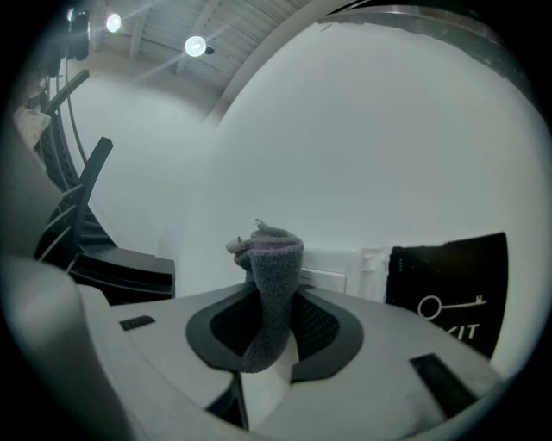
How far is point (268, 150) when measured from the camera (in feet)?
0.680

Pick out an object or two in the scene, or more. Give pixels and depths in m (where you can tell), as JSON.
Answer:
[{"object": "switch plate", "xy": [326, 277]}, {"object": "key symbol", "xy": [453, 306]}, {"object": "cloth", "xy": [268, 258], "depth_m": 0.079}]

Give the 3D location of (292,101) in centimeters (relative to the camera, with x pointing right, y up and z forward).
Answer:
(3.1, 21.9, 20.0)

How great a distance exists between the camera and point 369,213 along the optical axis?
78 millimetres

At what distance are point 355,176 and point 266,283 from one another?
105mm

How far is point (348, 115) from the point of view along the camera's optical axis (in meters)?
0.104

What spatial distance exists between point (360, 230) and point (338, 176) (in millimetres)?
50

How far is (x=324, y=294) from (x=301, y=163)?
130mm

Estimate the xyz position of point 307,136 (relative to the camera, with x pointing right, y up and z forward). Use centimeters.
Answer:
(3.8, 9.8, 14.4)

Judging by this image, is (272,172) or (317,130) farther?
(272,172)

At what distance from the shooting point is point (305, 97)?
17.2cm

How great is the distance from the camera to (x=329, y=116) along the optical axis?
0.410ft

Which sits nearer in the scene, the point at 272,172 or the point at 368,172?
the point at 368,172

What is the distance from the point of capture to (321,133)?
129mm

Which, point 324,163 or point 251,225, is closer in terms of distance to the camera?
point 324,163

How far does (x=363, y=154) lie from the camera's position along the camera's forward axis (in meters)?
0.088

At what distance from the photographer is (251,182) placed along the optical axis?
22.1cm

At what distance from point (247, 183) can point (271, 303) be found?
0.200 meters
